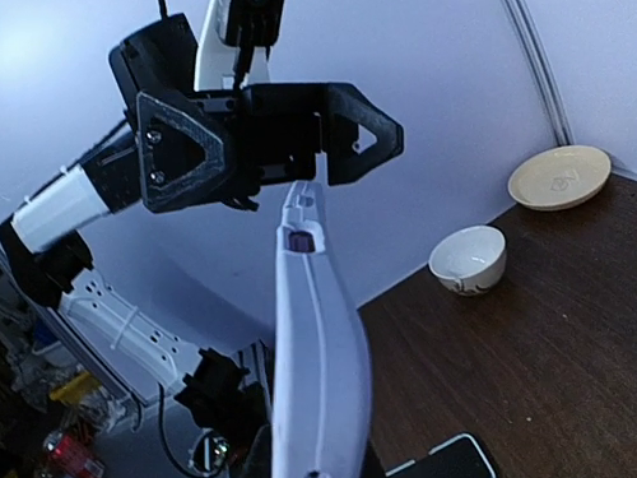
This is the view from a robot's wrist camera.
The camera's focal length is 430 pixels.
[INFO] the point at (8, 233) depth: 42.9 centimetres
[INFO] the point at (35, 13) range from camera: 51.1 centimetres
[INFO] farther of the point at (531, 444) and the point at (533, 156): the point at (533, 156)
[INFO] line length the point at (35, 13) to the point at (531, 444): 88.1 centimetres
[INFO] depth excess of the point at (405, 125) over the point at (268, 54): 44.8 centimetres
